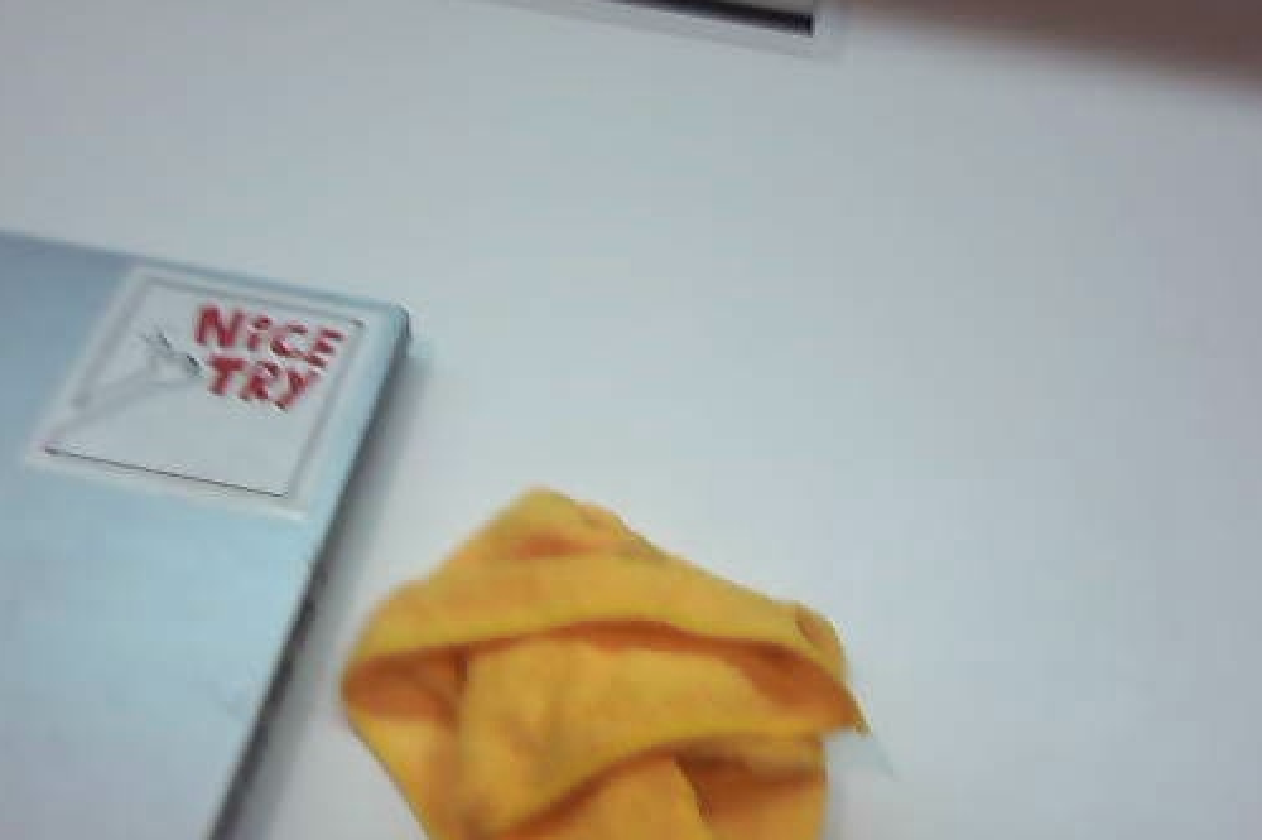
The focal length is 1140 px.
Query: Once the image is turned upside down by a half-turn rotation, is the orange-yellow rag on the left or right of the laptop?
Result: left
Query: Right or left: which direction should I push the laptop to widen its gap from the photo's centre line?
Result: left
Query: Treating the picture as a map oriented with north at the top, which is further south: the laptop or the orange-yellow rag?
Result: the orange-yellow rag
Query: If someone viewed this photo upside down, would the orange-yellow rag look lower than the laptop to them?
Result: no
